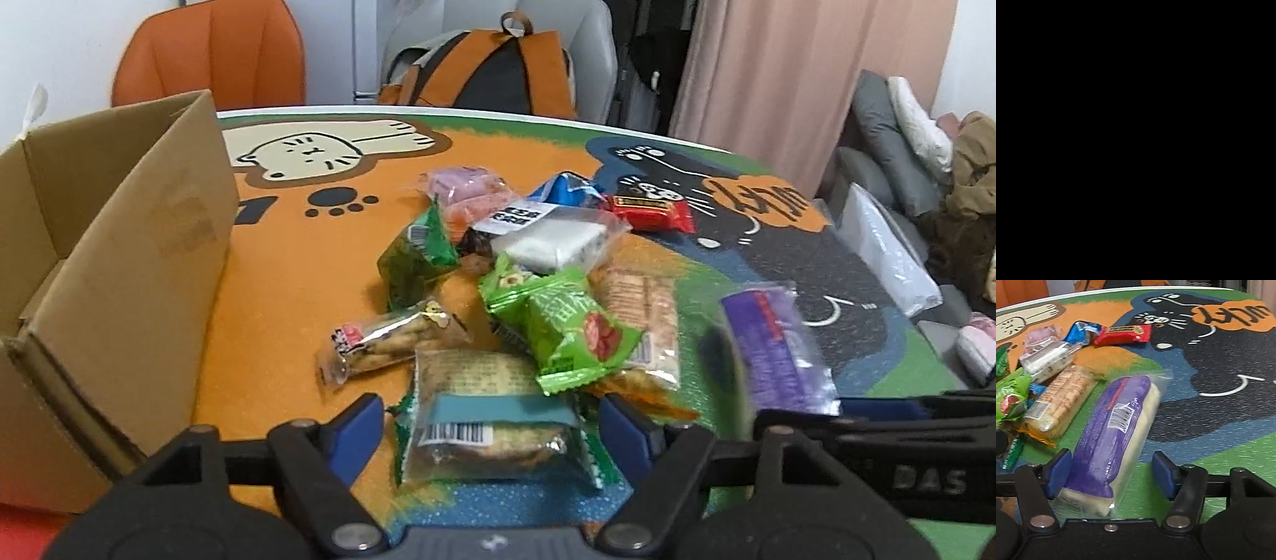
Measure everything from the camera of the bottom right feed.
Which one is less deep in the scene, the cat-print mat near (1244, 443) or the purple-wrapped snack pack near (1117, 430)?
The purple-wrapped snack pack.
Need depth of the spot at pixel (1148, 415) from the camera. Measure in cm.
It's roughly 16.5 cm from the lens.
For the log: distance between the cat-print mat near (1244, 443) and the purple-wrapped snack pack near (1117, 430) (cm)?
My estimate is 10.9 cm.
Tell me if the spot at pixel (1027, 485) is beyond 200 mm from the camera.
No.
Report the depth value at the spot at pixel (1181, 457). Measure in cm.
It's about 17.8 cm away.
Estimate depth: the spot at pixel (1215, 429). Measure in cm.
Roughly 19.0 cm from the viewpoint.
